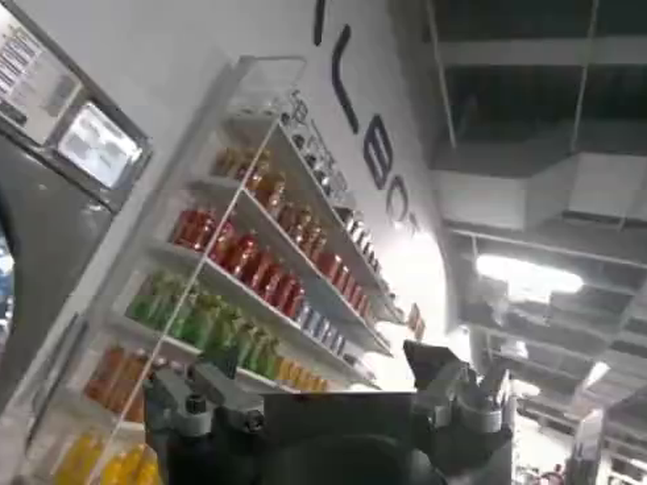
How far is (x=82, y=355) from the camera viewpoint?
1.519 metres

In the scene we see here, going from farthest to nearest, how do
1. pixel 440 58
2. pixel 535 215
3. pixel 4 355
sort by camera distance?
pixel 535 215
pixel 440 58
pixel 4 355

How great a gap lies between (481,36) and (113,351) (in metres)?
3.674

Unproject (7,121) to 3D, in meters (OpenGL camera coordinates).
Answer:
(-0.371, 0.141, -0.494)

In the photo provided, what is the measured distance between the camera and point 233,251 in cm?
190.2

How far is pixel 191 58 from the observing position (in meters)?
1.792

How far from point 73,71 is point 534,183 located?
16.635 ft

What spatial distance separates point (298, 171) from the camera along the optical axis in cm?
208.7

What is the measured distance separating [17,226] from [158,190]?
1.282 m

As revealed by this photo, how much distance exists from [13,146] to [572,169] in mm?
5547

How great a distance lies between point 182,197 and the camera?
1812 mm

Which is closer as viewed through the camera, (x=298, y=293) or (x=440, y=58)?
(x=298, y=293)

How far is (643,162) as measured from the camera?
447.9 cm

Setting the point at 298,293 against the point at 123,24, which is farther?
the point at 298,293

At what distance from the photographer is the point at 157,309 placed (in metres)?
1.630

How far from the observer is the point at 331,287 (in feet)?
8.360

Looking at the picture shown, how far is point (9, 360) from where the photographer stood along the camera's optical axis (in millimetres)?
557

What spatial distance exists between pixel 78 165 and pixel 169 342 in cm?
110.6

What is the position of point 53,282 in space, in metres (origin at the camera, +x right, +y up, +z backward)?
(-0.374, -0.056, -0.584)

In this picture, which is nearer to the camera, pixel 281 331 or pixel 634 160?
pixel 281 331

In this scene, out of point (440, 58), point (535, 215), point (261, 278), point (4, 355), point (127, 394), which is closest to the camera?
point (4, 355)

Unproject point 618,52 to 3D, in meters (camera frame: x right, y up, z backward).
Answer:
(2.194, 1.415, -3.340)

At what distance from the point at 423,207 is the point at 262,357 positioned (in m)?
3.727
